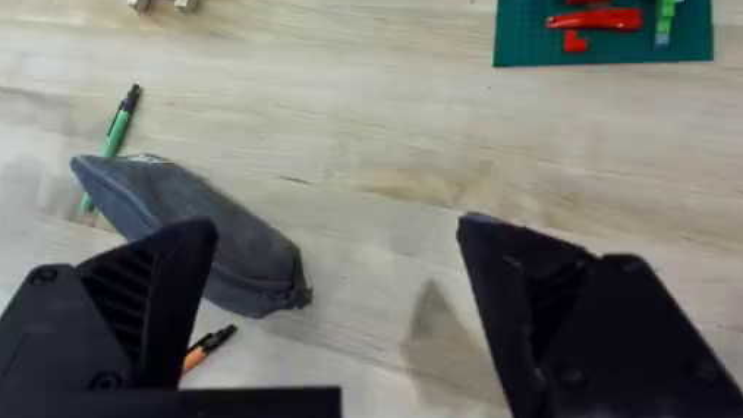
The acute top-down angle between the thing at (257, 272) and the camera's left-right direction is 36°.
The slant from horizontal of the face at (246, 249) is 55°.
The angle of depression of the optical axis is 69°.
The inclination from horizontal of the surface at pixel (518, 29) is 3°.
